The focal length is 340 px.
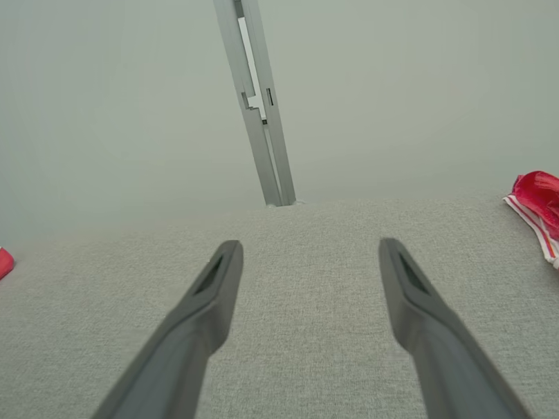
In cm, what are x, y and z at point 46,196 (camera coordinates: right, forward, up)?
(-62.6, 94.1, 3.4)

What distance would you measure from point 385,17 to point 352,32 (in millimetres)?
64

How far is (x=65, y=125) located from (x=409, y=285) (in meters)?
0.954

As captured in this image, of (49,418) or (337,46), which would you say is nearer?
(49,418)

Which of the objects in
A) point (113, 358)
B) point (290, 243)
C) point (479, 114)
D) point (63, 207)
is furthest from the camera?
point (63, 207)

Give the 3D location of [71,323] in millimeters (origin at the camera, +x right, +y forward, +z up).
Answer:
(-205, 339, -113)

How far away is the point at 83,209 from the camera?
941 millimetres

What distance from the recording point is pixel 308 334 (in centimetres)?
26.1

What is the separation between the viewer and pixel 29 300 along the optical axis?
39.8 centimetres

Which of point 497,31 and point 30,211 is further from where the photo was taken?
point 30,211

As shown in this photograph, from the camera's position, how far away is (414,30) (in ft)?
2.076

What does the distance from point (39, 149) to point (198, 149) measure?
418mm

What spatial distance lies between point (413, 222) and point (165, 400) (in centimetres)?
36.6

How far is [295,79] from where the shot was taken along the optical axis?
709 millimetres

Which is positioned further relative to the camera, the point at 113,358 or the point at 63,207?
the point at 63,207

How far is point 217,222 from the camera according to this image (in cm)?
48.6

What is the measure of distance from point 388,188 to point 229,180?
0.376 m

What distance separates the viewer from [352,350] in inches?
9.46

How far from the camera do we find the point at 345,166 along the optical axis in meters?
0.773

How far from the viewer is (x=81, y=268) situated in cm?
44.2

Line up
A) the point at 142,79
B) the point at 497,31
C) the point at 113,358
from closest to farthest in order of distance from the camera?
the point at 113,358
the point at 497,31
the point at 142,79

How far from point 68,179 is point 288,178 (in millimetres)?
578

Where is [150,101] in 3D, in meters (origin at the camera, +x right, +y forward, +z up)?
(-0.286, 0.780, 0.239)
